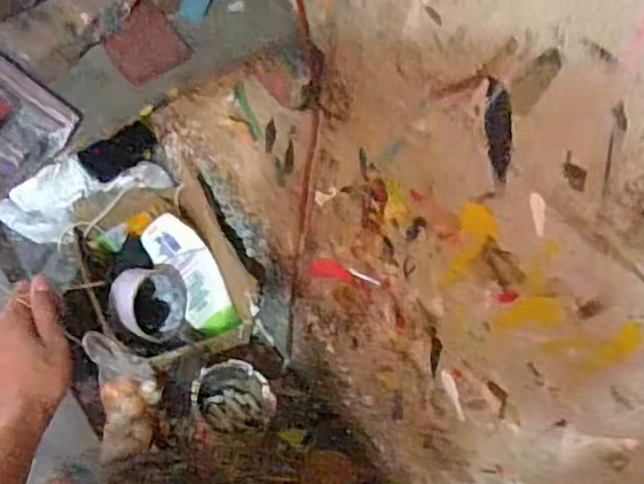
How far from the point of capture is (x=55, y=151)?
0.446 meters

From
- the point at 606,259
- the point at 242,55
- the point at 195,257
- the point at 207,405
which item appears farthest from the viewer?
the point at 195,257

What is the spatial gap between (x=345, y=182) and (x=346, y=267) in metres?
0.087

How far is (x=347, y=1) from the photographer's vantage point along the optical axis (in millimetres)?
476

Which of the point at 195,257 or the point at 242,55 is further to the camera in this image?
the point at 195,257

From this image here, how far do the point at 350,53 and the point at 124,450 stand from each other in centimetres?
45.7

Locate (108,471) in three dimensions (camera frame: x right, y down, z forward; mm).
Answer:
(-228, 246, 691)

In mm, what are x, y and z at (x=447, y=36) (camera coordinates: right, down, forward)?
(67, -115, 417)

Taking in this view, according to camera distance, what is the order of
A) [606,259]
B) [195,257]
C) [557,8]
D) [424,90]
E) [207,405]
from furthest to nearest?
[195,257] > [207,405] > [424,90] > [606,259] > [557,8]

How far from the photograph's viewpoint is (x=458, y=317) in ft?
1.700

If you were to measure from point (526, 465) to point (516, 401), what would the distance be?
5.2 centimetres

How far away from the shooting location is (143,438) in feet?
2.266

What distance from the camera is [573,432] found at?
0.470 meters

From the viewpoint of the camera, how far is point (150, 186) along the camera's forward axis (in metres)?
0.861

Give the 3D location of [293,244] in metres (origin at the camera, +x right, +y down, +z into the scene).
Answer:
(-0.032, 0.004, 0.684)

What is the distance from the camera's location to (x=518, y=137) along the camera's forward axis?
40.6 cm

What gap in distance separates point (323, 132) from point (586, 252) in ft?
0.749

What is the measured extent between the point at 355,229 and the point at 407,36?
18.7 centimetres

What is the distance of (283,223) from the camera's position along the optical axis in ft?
2.269

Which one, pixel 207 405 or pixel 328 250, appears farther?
pixel 207 405

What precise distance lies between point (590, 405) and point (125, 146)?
669 millimetres

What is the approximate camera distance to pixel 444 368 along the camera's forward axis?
56.0cm
